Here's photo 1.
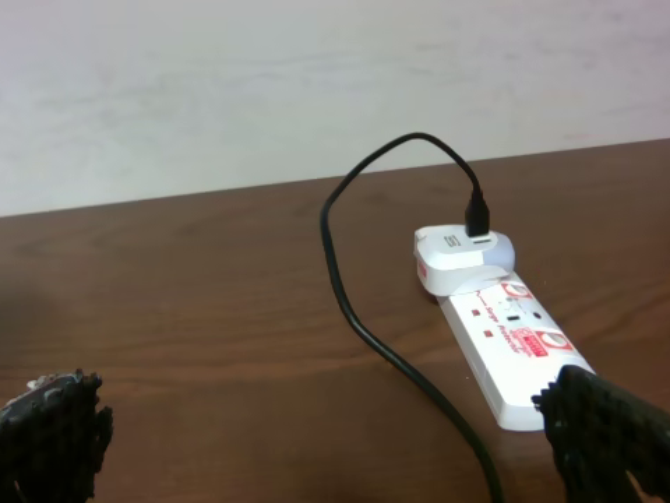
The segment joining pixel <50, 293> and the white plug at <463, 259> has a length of 40.1 cm.
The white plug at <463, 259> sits 34.1 cm from the camera.
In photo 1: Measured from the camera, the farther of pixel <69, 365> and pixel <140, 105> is pixel <140, 105>.
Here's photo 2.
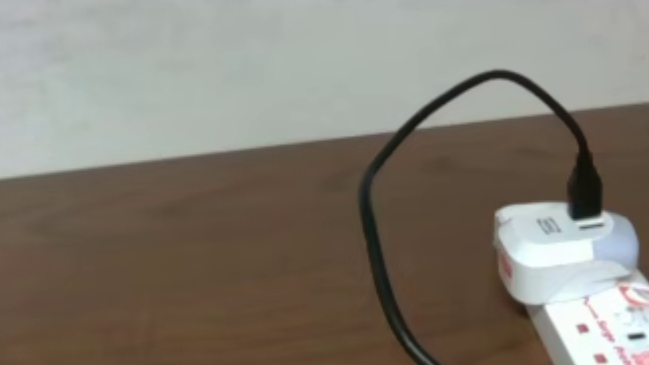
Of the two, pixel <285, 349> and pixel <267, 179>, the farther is pixel <267, 179>.
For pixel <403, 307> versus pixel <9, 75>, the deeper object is pixel <9, 75>.
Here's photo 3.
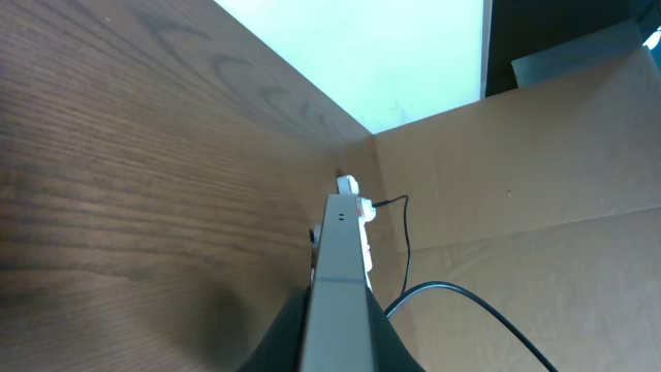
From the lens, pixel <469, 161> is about 103.2 cm away.
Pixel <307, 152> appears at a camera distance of 63.0 cm.
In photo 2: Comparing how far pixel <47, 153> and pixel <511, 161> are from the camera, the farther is pixel <47, 153>.
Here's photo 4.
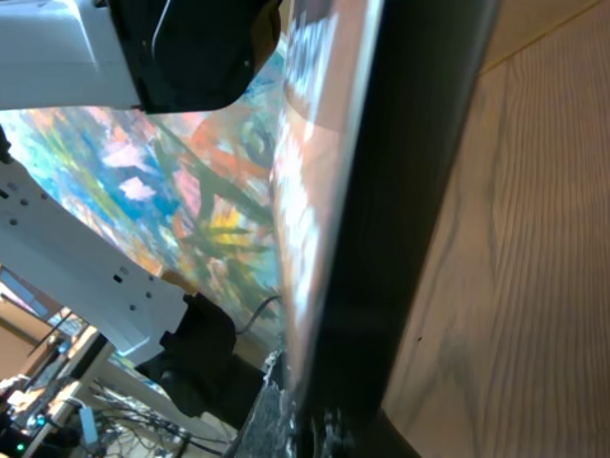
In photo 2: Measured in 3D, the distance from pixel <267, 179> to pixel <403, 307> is 22.2 cm.
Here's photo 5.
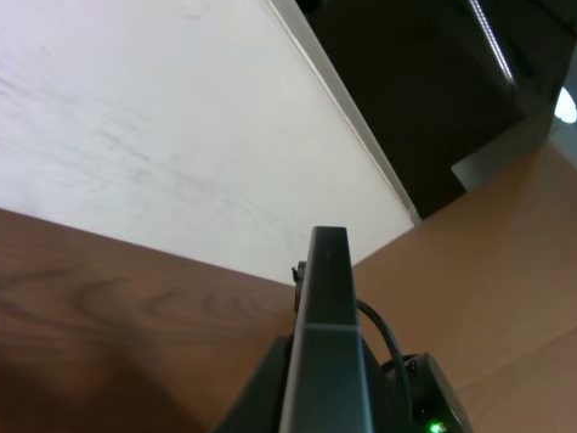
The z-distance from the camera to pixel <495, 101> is 85.0 cm.
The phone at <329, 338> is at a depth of 7.4 cm.
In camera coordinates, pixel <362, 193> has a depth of 80.8 cm.
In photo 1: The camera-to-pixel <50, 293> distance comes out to 44.6 cm.
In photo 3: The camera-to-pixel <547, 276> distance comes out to 91.4 cm.
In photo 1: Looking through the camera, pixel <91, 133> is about 55.5 cm away.
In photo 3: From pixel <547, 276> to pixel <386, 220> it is 46.7 cm.
